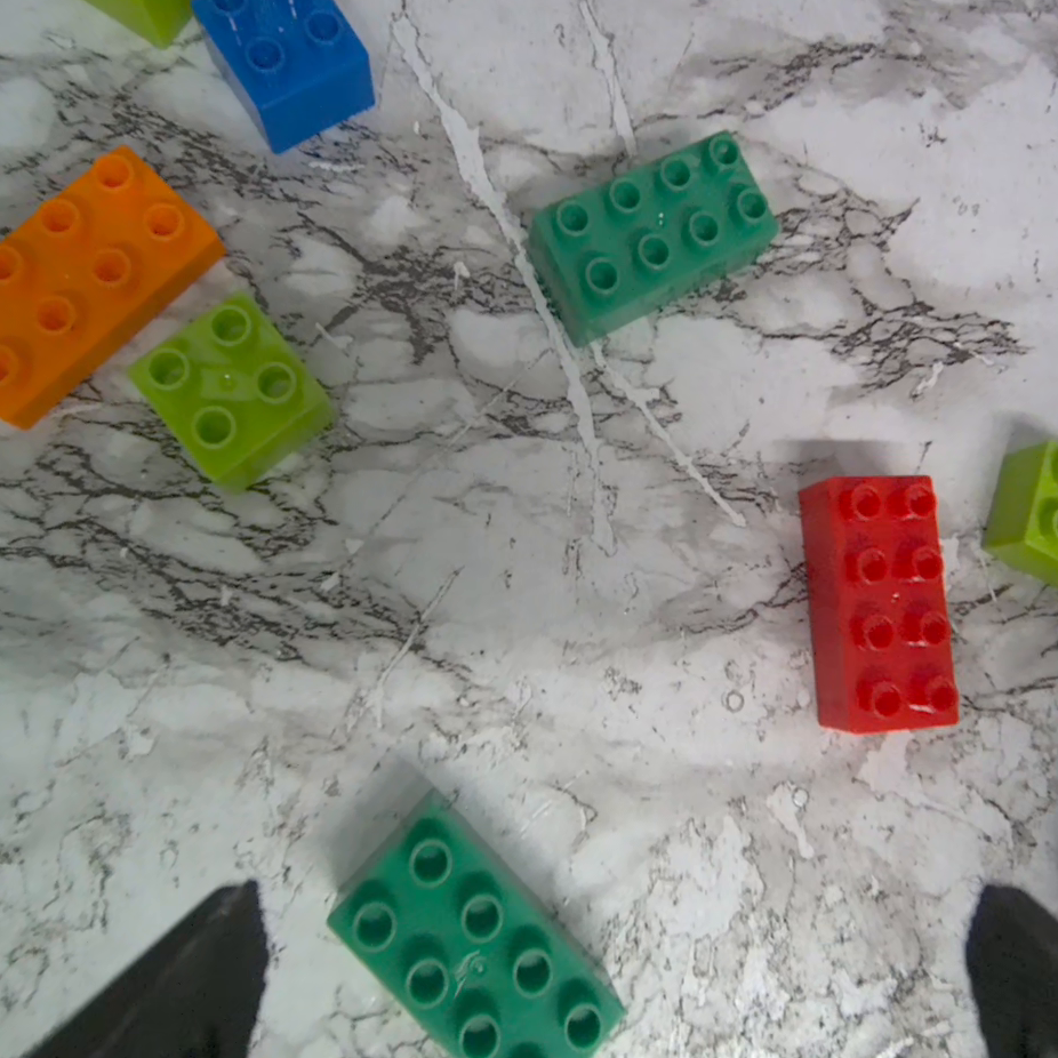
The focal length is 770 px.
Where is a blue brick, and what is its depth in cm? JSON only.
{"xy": [283, 54], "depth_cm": 18.5}
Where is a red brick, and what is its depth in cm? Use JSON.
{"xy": [876, 604], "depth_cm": 20.0}
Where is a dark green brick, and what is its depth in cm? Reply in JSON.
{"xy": [475, 959], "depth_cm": 16.7}
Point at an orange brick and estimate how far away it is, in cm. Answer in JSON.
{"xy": [64, 282], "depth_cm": 18.0}
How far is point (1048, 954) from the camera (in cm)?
8.0
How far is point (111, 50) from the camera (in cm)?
19.8
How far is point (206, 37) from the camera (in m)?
0.192
